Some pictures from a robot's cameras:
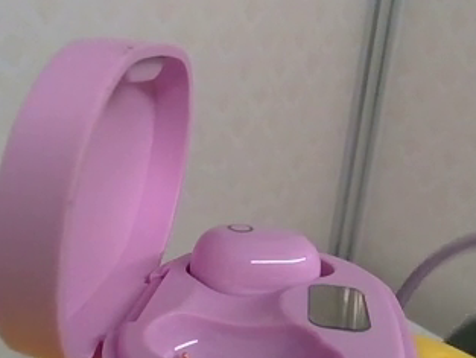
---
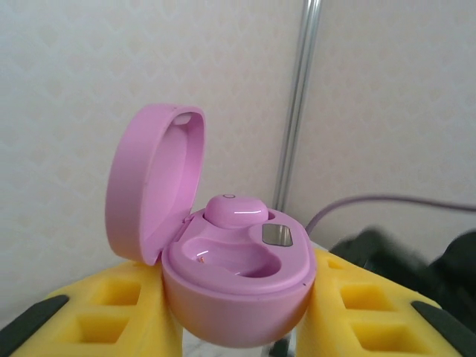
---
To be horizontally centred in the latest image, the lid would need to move right.
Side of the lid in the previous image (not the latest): left.
